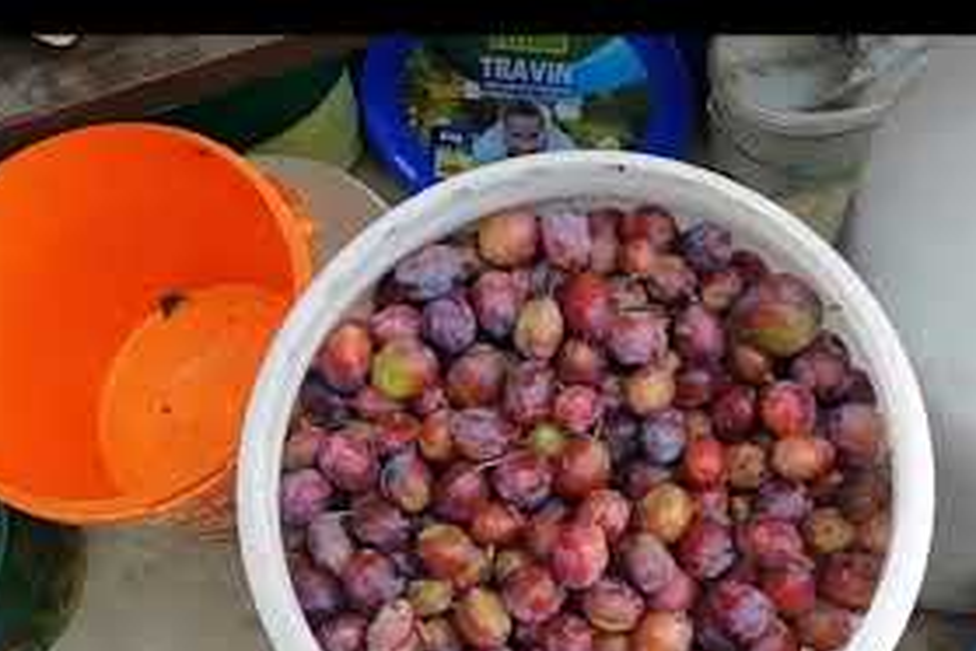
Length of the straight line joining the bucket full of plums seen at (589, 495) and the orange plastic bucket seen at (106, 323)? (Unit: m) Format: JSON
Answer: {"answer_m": 0.42}
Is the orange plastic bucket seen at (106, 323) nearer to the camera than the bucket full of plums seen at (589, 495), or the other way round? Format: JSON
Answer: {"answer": "bucket full of plums"}
